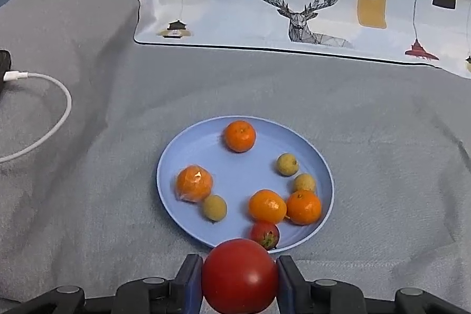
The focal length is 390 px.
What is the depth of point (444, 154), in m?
0.524
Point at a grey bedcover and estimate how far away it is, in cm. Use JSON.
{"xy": [438, 154], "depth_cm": 52.2}
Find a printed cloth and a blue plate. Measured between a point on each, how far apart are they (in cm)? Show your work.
Printed cloth: at (385, 6), depth ~ 72.0 cm
Blue plate: at (237, 181), depth ~ 45.4 cm
Difference in the image plane ~ 45.8 cm
Depth difference = 72.0 - 45.4 = 26.6 cm
Distance = sqrt(difference in the image plane**2 + depth difference**2) = sqrt(45.8**2 + 26.6**2) = 53.0 cm
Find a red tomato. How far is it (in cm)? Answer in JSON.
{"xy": [240, 284], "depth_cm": 13.1}
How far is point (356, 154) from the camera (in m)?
0.510
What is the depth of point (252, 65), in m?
0.619
